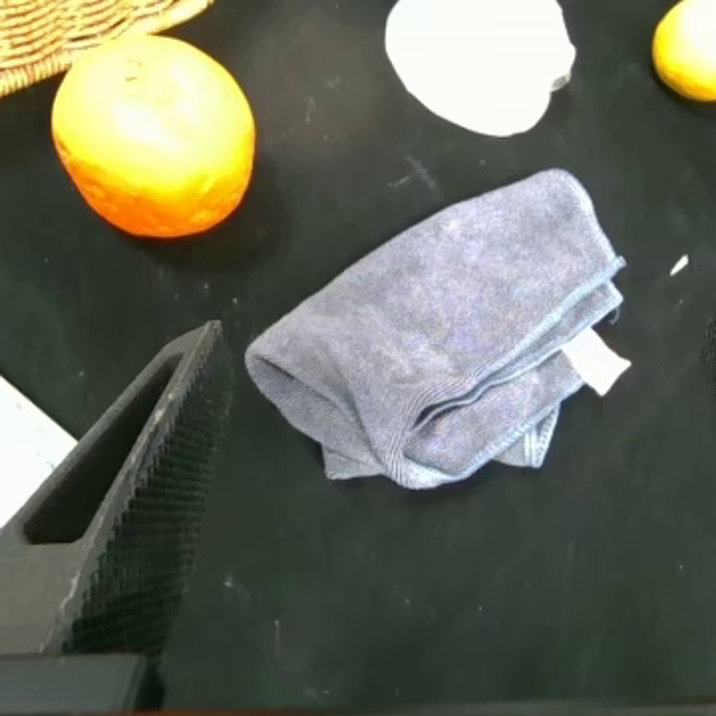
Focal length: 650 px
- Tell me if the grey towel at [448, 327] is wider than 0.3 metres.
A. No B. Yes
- A.
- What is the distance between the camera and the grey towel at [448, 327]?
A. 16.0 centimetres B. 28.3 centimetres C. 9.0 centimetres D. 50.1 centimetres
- B.
